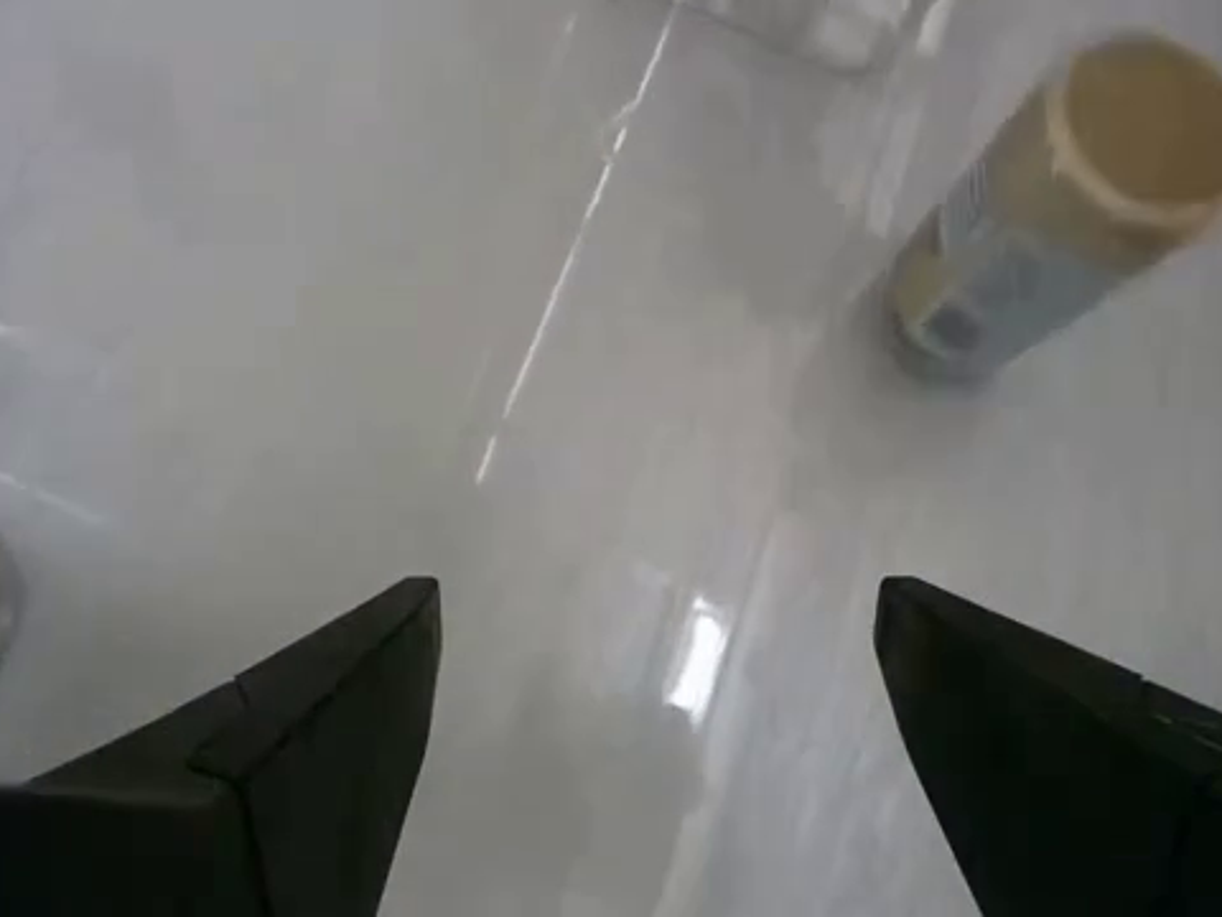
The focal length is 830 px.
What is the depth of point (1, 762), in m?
0.252
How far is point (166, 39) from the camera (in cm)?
32.4
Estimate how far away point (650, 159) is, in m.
0.326
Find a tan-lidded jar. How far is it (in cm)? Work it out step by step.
Location: (1062, 189)
Edge pixels: (988, 144), (1125, 281)
Apparent size = √((1125 - 988)² + (281 - 144)²) = 194 px
Physical size ≈ 5.3 cm
Distance from the camera = focal length × physical size / apparent size = 830 × 5.3 / 194 = 22.7 cm
